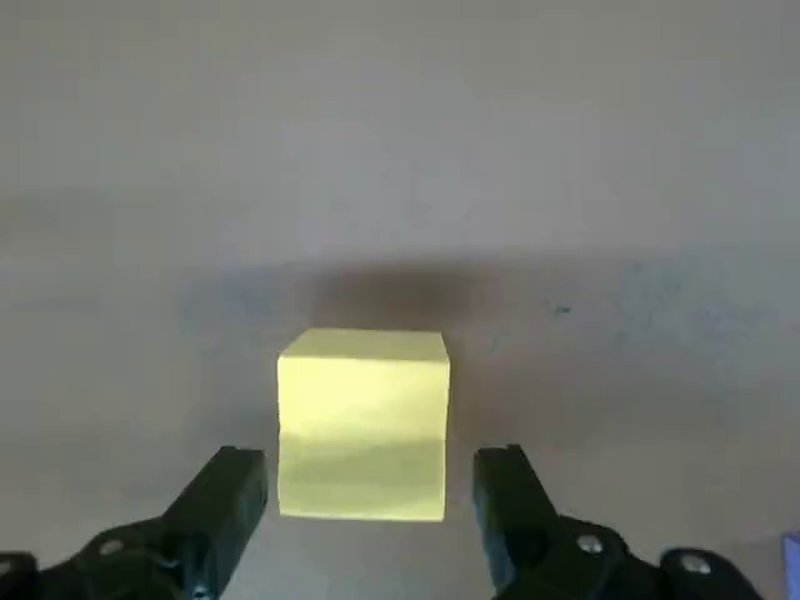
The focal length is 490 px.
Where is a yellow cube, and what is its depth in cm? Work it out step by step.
Pixel: (363, 394)
Edges: (280, 421), (446, 427)
Size in the image = sqrt((446 - 280)^2 + (427 - 421)^2) = 166 px
True size ≈ 5.9 cm
Depth = focal length * true size / size in the image = 490 * 5.9 / 166 = 17.4 cm
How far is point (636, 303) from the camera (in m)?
0.23
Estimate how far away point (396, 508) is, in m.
0.17
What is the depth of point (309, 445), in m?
0.17
